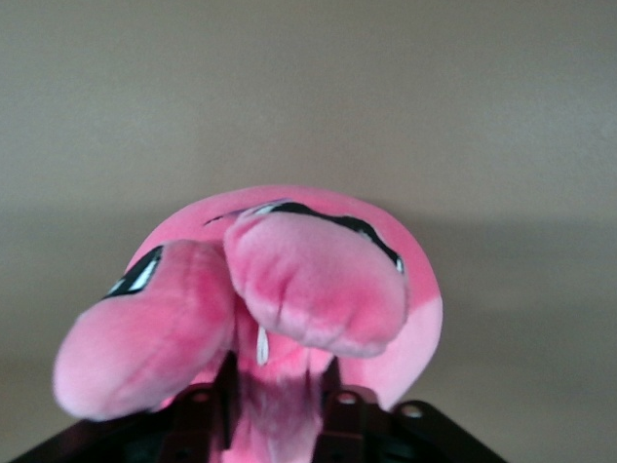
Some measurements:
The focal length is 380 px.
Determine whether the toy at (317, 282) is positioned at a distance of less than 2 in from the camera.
No.
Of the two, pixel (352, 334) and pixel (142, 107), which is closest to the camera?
Pixel (352, 334).
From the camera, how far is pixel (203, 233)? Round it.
Approximately 7 in.
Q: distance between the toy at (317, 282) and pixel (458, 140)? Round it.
Approximately 7 in.
